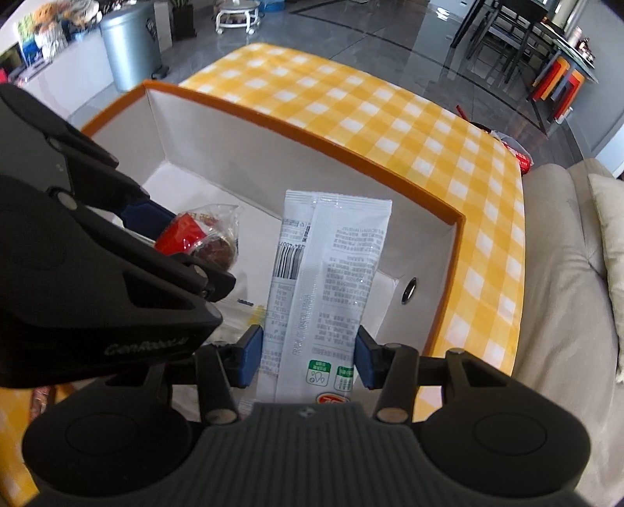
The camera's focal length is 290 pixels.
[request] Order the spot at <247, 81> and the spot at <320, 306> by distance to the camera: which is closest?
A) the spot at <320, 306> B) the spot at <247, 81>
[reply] A
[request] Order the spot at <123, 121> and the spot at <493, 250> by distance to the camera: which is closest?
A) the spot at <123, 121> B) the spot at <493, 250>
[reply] A
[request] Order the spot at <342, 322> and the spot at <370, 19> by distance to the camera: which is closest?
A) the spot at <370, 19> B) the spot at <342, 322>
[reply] B
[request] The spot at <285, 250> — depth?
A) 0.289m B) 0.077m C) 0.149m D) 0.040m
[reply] C
